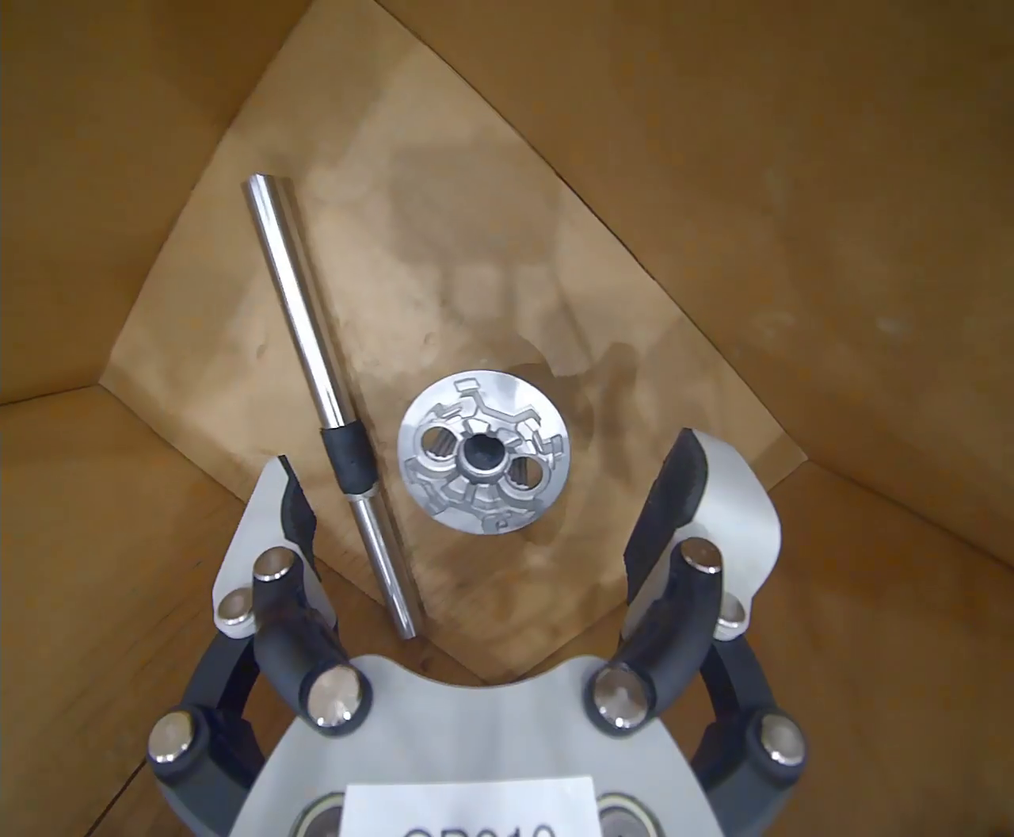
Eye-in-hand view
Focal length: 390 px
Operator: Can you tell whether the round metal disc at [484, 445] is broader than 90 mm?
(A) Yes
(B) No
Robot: B
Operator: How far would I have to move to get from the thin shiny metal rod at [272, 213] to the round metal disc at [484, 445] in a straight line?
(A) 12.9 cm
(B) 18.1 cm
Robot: A
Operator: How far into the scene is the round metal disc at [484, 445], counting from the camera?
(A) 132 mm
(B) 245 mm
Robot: A
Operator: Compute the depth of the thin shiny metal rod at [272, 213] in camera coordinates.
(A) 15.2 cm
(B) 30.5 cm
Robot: A
